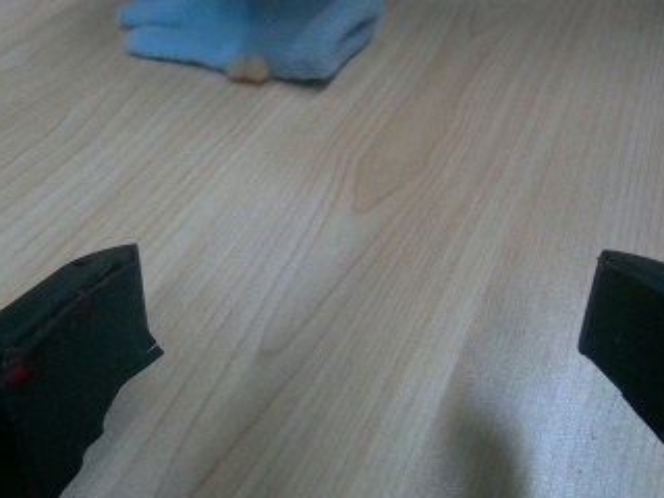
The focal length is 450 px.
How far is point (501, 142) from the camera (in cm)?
17.4
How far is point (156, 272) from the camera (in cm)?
14.0
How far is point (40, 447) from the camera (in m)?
0.060
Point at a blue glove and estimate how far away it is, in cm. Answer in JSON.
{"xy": [256, 38], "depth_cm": 19.6}
